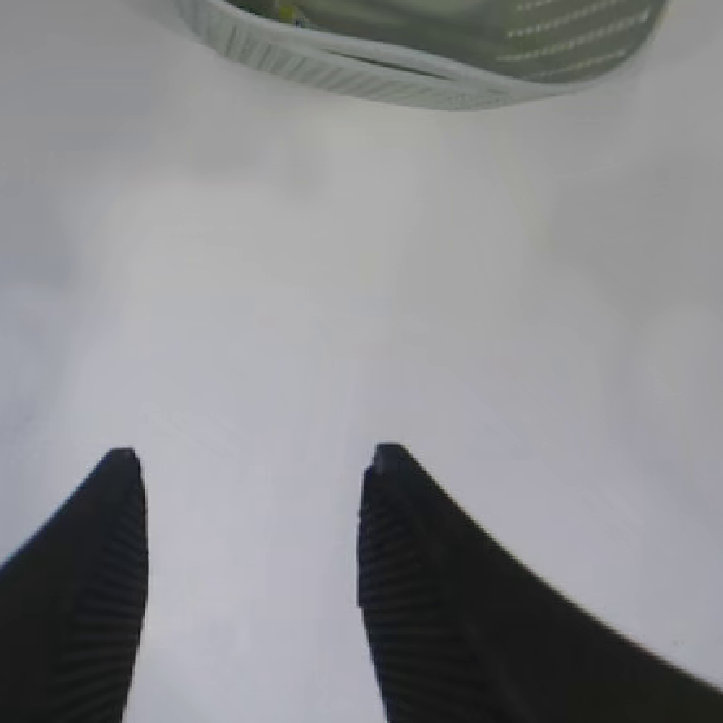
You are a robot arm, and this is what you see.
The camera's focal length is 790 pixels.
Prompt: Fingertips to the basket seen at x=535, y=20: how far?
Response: 25 cm, roughly.

